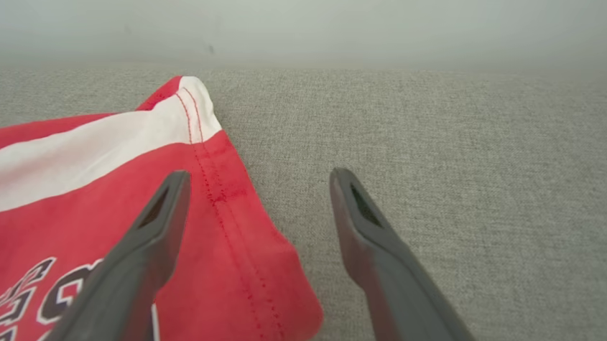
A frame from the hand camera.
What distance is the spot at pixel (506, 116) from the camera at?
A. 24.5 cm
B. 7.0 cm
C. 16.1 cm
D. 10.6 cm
C
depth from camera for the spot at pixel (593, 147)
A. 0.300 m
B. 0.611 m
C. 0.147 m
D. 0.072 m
C
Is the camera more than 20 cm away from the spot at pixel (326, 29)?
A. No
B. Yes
B
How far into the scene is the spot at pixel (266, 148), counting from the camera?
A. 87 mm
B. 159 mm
B
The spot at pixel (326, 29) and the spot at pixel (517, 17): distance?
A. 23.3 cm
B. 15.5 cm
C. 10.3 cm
B
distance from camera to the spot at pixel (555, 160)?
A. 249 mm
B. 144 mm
B
